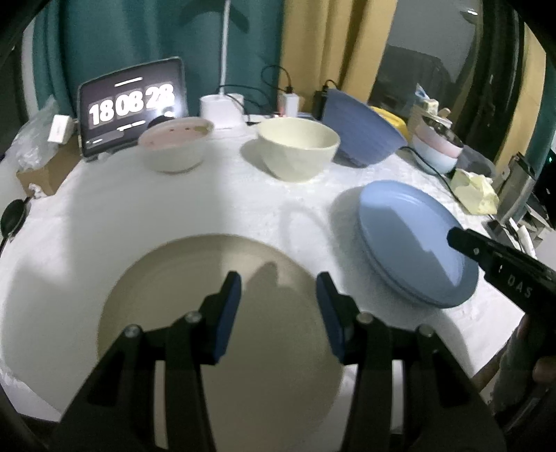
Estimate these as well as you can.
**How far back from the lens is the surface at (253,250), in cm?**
19.2 cm

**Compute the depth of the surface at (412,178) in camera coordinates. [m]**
0.357 m

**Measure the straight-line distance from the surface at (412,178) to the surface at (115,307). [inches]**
19.3 in

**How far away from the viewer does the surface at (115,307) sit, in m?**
0.129 m

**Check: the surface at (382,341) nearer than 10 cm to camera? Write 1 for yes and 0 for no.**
1

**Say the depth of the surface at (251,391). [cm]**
11.9 cm

